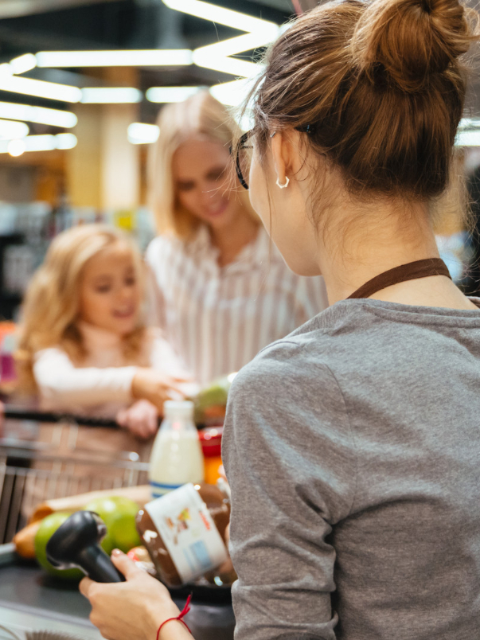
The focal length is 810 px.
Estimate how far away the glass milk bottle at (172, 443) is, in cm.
130.8
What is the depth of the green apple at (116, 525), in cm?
122.9
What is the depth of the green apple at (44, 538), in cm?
123.8
